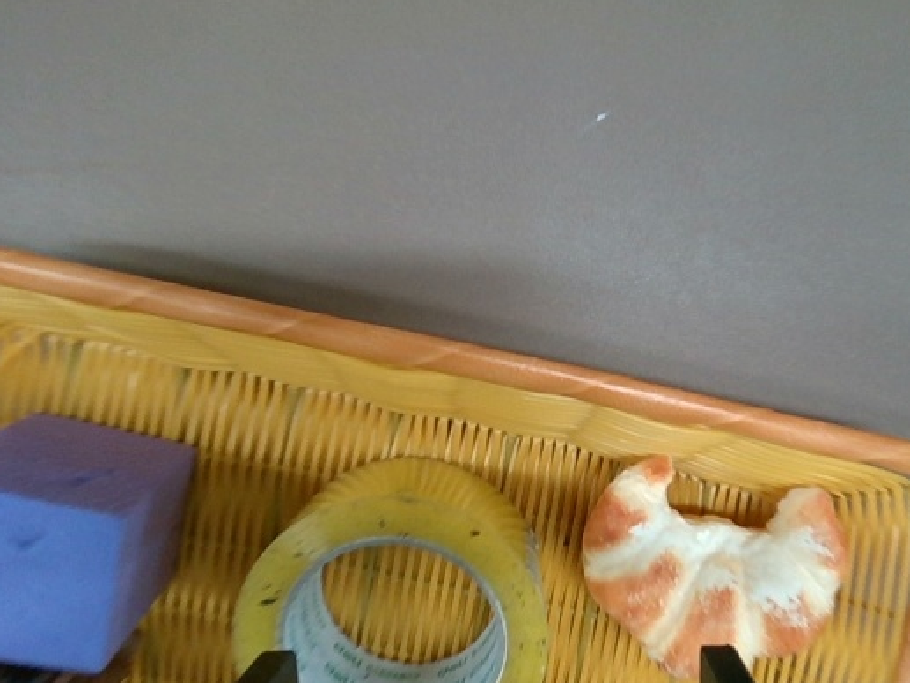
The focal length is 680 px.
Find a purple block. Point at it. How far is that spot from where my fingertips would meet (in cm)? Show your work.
Where the fingertips would meet: at (501, 657), depth ≈ 16.4 cm
Purple block: at (69, 532), depth ≈ 21.0 cm
Forward = object depth - fingertip depth = 21.0 - 16.4 = 4.6 cm
Right of the fingertips ≈ -13.7 cm
Down from the fingertips ≈ -2.1 cm
Total distance = √(forward² + right² + down²) = √(4.6² + (-13.7)² + (-2.1)²) = 14.6 cm
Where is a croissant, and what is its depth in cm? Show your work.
Pixel: (720, 574)
Opposite edges: (583, 549), (835, 600)
Apparent size = √((835 - 583)² + (600 - 549)²) = 257 px
True size ≈ 9.4 cm
Depth = focal length × true size / apparent size = 680 × 9.4 / 257 = 24.9 cm
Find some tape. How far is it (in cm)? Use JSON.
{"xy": [396, 615], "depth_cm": 29.5}
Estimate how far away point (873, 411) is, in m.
0.29
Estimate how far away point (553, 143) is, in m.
0.27
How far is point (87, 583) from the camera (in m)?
0.22
